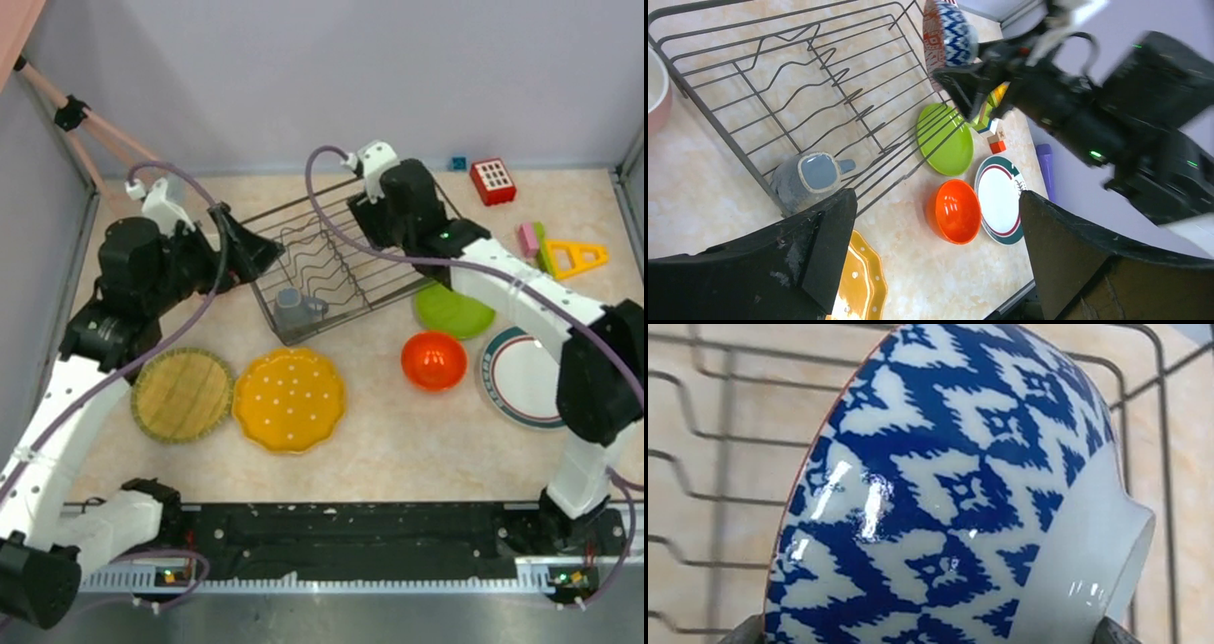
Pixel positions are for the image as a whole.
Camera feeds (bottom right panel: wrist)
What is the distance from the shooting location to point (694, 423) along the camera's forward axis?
335 millimetres

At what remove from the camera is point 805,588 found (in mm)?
113

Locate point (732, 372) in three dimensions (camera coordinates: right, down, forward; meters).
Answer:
(-0.102, -0.056, 0.347)

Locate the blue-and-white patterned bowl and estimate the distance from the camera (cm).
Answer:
(947, 512), 11.3 cm

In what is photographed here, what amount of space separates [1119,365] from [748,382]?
223 mm

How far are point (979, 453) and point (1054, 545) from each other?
0.022 meters

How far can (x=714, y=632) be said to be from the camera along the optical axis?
311 mm

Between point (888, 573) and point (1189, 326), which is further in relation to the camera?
point (1189, 326)

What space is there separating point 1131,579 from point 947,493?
5.3 centimetres

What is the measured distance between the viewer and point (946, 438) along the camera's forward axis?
11.6cm

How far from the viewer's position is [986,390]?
0.124 m

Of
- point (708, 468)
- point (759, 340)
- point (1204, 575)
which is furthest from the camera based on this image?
point (1204, 575)

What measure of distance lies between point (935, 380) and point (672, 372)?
0.843 feet

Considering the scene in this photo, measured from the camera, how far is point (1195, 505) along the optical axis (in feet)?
1.321

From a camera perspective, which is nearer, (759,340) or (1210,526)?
(759,340)

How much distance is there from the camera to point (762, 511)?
1.089 ft

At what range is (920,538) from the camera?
0.367 feet

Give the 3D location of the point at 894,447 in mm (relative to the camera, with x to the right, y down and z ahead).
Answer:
(-6, -6, 114)
